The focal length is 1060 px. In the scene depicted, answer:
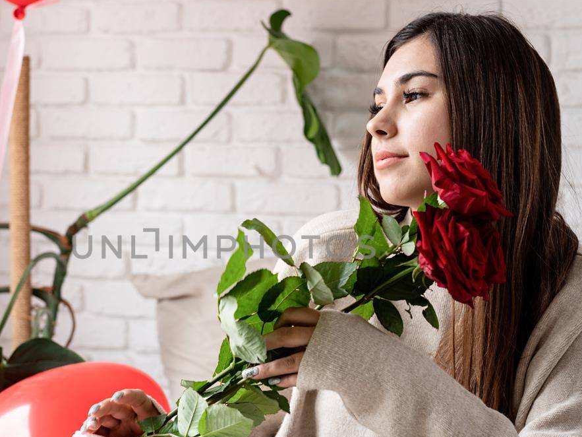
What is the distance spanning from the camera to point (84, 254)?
272cm

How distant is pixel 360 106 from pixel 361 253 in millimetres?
1426

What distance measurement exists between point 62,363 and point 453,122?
0.95 meters

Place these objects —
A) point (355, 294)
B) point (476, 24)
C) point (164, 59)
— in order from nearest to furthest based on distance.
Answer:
1. point (355, 294)
2. point (476, 24)
3. point (164, 59)

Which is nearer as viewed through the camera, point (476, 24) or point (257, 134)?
point (476, 24)

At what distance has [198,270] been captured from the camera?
2.50m

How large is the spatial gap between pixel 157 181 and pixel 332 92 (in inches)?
19.5

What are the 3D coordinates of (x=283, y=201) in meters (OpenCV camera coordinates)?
(-0.02, -0.04, 2.58)

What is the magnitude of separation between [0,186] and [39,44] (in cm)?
39

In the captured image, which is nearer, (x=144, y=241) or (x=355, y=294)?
(x=355, y=294)

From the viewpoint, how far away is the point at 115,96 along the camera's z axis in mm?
2670

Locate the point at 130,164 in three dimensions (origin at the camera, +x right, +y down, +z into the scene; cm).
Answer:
(-41, -14, 268)

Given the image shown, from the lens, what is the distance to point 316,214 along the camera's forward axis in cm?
256

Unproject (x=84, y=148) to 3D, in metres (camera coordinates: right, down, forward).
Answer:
(-0.53, -0.18, 2.71)

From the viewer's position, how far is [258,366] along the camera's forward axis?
3.55 ft

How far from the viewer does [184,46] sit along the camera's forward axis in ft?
8.56

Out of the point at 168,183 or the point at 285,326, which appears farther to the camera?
the point at 168,183

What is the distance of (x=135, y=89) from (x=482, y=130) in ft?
4.56

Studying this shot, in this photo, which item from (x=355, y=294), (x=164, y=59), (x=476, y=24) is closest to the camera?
(x=355, y=294)

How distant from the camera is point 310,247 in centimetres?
162

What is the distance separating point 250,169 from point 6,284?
781 mm

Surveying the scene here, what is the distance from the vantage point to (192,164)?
8.62ft

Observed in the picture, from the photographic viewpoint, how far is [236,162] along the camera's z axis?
2.60 metres
